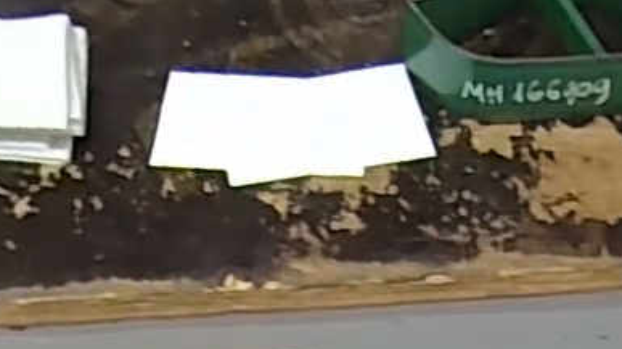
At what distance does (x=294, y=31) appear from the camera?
0.406 metres

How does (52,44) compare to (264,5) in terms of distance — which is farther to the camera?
(264,5)

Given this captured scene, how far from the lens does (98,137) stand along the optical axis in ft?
1.189

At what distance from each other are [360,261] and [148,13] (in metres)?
0.150

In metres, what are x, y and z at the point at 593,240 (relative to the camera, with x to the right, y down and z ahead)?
(0.099, 0.023, 0.333)

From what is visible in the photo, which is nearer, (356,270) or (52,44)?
(356,270)

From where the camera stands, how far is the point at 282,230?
33.5 cm

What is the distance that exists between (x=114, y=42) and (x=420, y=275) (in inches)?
6.22

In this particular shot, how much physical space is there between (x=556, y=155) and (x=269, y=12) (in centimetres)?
13.6

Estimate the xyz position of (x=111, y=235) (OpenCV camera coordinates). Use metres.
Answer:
(-0.066, 0.021, 0.334)

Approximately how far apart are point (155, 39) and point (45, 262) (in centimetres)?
11.3

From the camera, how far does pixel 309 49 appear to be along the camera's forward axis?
398 mm

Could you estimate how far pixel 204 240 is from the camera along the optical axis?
332 mm

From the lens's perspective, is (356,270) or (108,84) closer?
(356,270)

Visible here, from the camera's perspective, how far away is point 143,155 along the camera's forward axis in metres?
0.357

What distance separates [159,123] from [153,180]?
0.093ft

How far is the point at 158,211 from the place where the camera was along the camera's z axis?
0.341 m

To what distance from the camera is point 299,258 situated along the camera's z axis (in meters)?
0.327

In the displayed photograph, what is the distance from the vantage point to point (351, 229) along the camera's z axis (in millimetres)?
336

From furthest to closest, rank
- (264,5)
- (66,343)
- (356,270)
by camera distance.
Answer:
(66,343)
(264,5)
(356,270)

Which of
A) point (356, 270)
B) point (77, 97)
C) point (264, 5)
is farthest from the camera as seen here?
point (264, 5)

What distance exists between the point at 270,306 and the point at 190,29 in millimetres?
132

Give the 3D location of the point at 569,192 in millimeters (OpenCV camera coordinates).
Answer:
(94, 6, 347)
